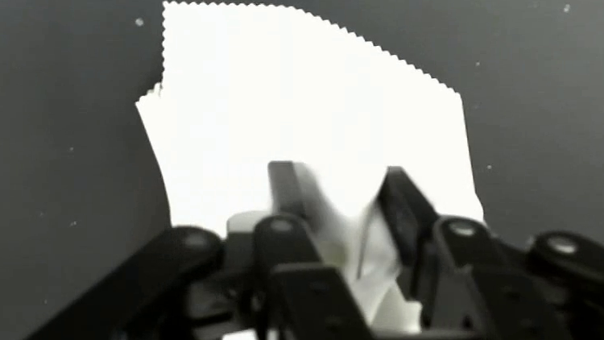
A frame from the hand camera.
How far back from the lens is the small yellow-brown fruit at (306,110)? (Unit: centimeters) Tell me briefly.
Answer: This photo doesn't show any small yellow-brown fruit.
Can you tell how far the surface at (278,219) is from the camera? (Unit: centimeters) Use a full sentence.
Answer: The picture puts the surface at (278,219) at a depth of 13.0 cm.
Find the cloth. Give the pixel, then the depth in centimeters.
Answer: (301,82), 18.5 cm
